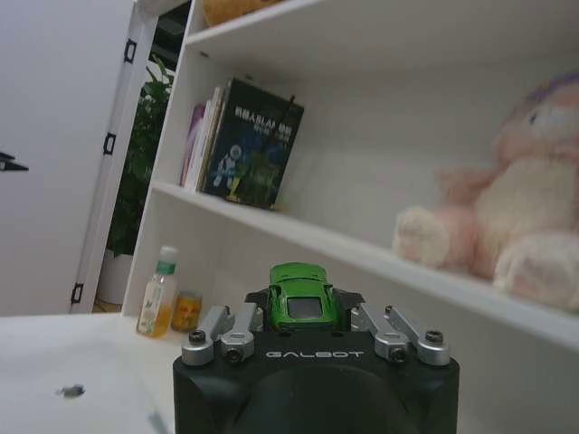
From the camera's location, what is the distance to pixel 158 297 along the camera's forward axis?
0.74m

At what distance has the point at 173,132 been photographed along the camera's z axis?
82.4 centimetres

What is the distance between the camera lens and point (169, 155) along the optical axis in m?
0.82

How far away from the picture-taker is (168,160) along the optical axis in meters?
0.82

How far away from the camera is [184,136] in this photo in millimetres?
837

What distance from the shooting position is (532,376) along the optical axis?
45.6 cm

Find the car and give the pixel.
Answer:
[300, 295]
